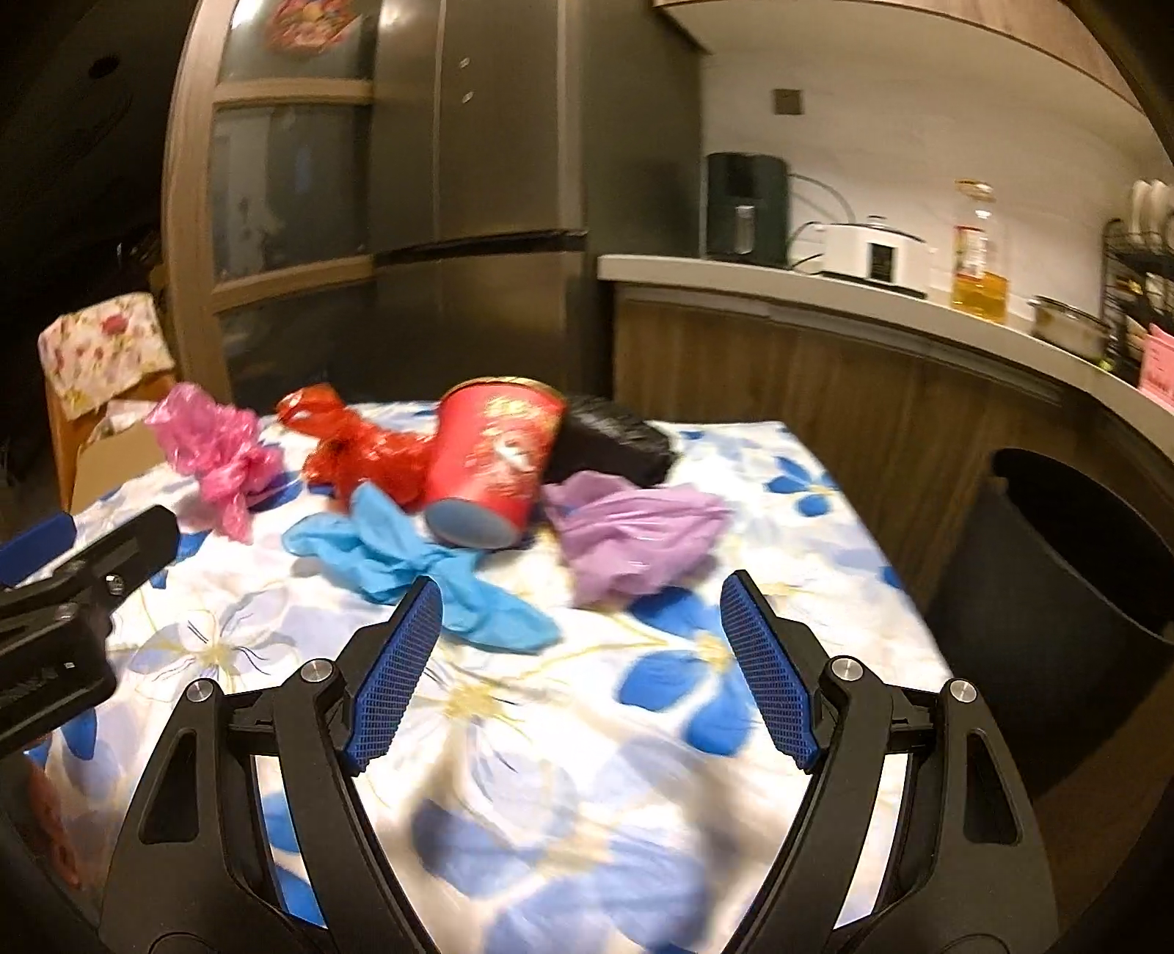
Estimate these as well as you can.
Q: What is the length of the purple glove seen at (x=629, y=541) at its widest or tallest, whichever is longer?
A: Roughly 9 cm at its longest.
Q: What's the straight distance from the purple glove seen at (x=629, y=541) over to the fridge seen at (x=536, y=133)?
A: Just about 80 cm.
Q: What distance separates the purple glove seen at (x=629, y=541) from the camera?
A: Roughly 20 cm.
